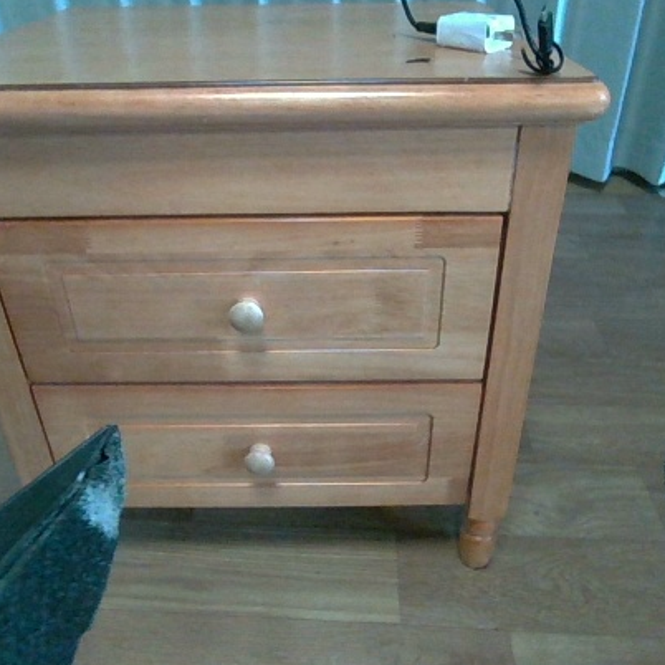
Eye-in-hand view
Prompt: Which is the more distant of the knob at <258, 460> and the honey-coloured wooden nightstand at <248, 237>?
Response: From the camera's viewpoint, the farther of the knob at <258, 460> and the honey-coloured wooden nightstand at <248, 237> is the knob.

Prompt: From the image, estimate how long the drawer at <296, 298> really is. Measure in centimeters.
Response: The estimated length of the drawer at <296, 298> is 36.4 centimeters.

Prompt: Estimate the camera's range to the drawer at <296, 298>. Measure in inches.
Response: In camera coordinates, the drawer at <296, 298> has a depth of 19.3 inches.

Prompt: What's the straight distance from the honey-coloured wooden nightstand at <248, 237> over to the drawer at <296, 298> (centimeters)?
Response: As the crow flies, the honey-coloured wooden nightstand at <248, 237> to the drawer at <296, 298> is 6.0 centimeters.

